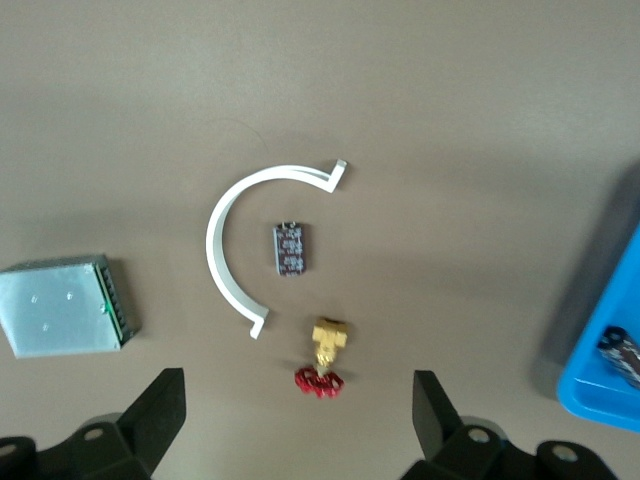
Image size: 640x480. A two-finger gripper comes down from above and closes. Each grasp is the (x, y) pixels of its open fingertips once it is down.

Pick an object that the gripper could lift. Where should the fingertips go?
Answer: [[269, 245], [317, 245]]

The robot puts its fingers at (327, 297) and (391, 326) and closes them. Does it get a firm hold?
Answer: No

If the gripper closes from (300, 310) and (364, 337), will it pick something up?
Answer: Yes

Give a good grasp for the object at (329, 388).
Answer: [[306, 345], [345, 355]]

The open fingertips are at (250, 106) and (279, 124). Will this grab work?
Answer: No

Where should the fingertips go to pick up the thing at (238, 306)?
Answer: [[208, 206], [236, 220]]

